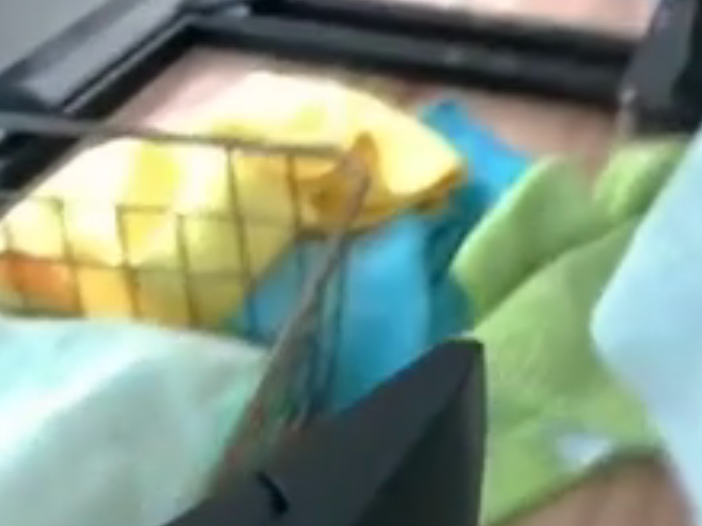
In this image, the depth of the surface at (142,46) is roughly 29.1 inches.
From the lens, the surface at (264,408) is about 14.6 inches away.
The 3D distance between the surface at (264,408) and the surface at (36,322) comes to 4.7 inches.
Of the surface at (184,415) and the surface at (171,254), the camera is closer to the surface at (184,415).
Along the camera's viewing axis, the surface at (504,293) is 19.2 inches out.
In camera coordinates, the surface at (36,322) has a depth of 17.5 inches.
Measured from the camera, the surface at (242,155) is 19.4 inches away.
